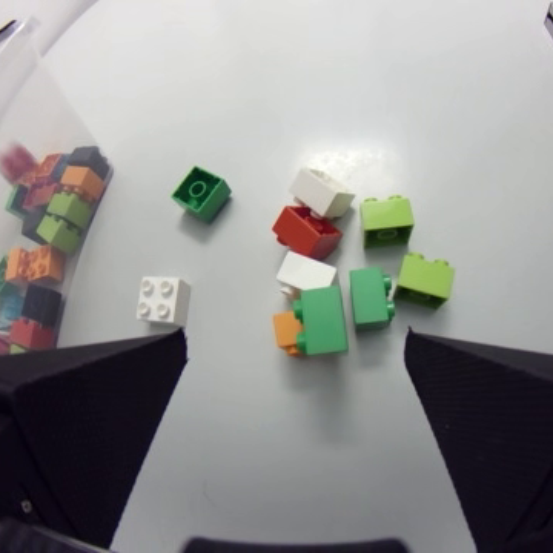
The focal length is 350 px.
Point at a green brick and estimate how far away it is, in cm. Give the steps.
Position in the image: (201, 194)
Endpoints: (189, 210), (216, 175)
Apparent size = √((216 − 189)² + (210 − 175)²) = 44 px
Physical size ≈ 3.4 cm
Depth = focal length × physical size ÷ apparent size = 350 × 3.4 ÷ 44 = 27.0 cm
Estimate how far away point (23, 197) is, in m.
0.201
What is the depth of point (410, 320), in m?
0.211
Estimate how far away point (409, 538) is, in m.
0.157
